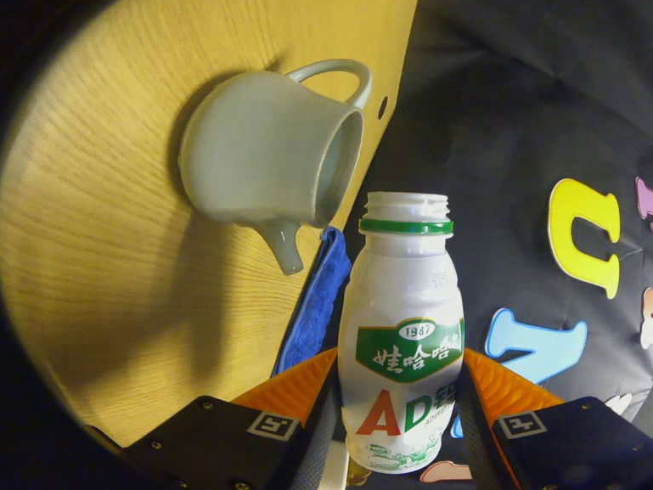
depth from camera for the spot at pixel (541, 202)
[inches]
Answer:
17.2 inches
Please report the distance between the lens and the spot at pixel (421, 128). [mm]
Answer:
530 millimeters
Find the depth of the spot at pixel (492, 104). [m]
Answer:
0.463 meters
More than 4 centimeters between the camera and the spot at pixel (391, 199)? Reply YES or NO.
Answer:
YES
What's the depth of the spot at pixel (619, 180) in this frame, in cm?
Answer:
40.5 centimeters
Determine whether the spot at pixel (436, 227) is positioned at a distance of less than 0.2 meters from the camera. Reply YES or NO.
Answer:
YES
